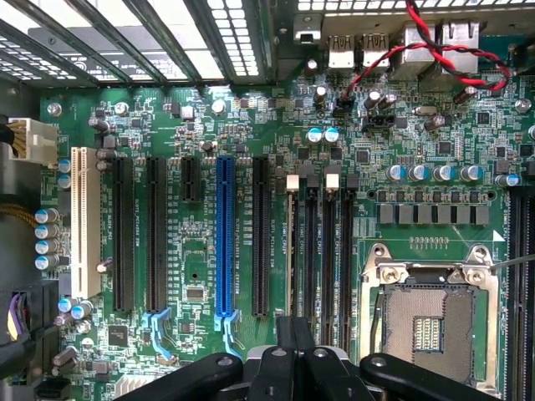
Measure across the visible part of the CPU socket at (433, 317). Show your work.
True size ≈ 7.8 cm
Edges: (359, 315), (497, 319)
Size in the image = √((497 - 359)² + (319 - 315)²) = 138 px
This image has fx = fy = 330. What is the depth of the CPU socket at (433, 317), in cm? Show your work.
Depth = focal length · true size / size in the image = 330 · 7.8 / 138 = 18.7 cm
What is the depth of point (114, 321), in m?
0.199
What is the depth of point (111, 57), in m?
0.164
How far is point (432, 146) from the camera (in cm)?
18.6
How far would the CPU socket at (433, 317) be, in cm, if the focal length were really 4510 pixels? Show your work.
Depth = focal length · true size / size in the image = 4510 · 7.8 / 138 = 254.9 cm
